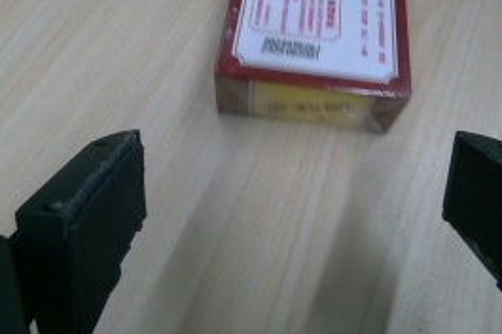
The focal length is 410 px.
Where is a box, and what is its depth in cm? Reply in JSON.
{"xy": [313, 59], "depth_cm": 12.5}
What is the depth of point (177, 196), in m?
0.128
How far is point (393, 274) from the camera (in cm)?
12.0
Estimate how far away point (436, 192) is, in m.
0.133
